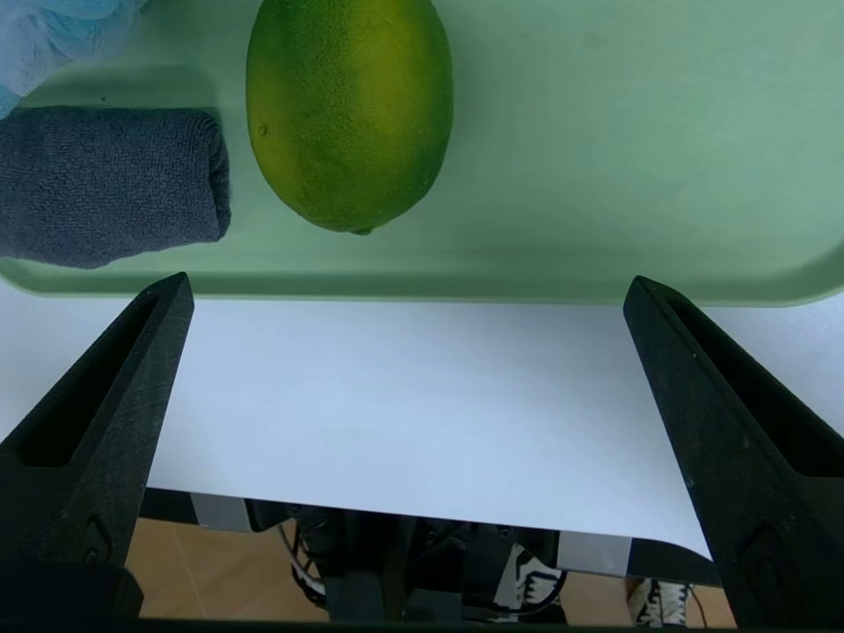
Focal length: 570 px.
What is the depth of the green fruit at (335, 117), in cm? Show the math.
Actual span ~ 6.2 cm
Edge pixels: (247, 117), (453, 117)
Span in the image = 453 - 247 = 206 px
Distance = focal length * actual span / span in the image = 570 * 6.2 / 206 = 17.2 cm
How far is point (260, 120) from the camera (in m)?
0.17
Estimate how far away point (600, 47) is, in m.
0.19
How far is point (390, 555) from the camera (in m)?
0.38
